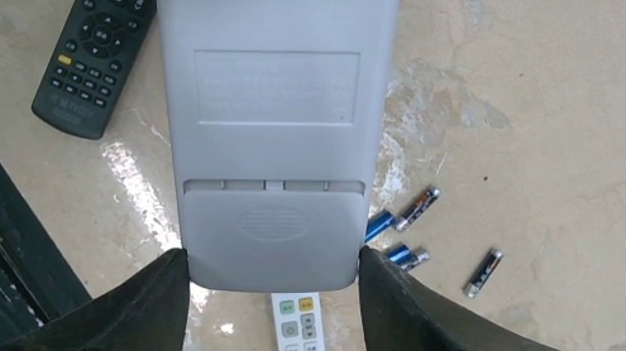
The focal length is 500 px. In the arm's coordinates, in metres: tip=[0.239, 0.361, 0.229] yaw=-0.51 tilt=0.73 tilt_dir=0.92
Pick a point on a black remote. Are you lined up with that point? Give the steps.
Black remote: at (111, 13)
Where the gripper would land if lowered vertically: (273, 256)
Gap right in the picture ~ -0.080 m
Gap up in the picture ~ 0.106 m
Picture right, in the arm's axes = (cos(yaw), sin(yaw)) = (cos(-0.51), sin(-0.51)) = (0.873, -0.488)
Picture up, in the arm's axes = (-sin(yaw), cos(yaw)) = (0.488, 0.873)
Move = gap right * picture right + gap up * picture up = -0.080 * (0.873, -0.488) + 0.106 * (0.488, 0.873) = (-0.018, 0.132) m
Target = tip + move = (0.239, 0.361) + (-0.018, 0.132) = (0.221, 0.493) m
Length of the move = sqrt((-0.018)**2 + 0.132**2) = 0.133 m
Lined up (within 0.02 m)? 0.133 >= 0.02, so no
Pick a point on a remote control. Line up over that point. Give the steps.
Remote control: at (297, 312)
Where the gripper would land if lowered vertically: (273, 256)
Gap right in the picture ~ 0.039 m
Gap up in the picture ~ -0.101 m
Picture right, in the arm's axes = (cos(yaw), sin(yaw)) = (cos(-0.51), sin(-0.51)) = (0.873, -0.488)
Picture up, in the arm's axes = (-sin(yaw), cos(yaw)) = (0.488, 0.873)
Move = gap right * picture right + gap up * picture up = 0.039 * (0.873, -0.488) + (-0.101) * (0.488, 0.873) = (-0.015, -0.107) m
Target = tip + move = (0.239, 0.361) + (-0.015, -0.107) = (0.224, 0.254) m
Length of the move = sqrt((-0.015)**2 + (-0.107)**2) = 0.108 m
Lined up before moving (within 0.02 m)? 0.108 >= 0.02, so no
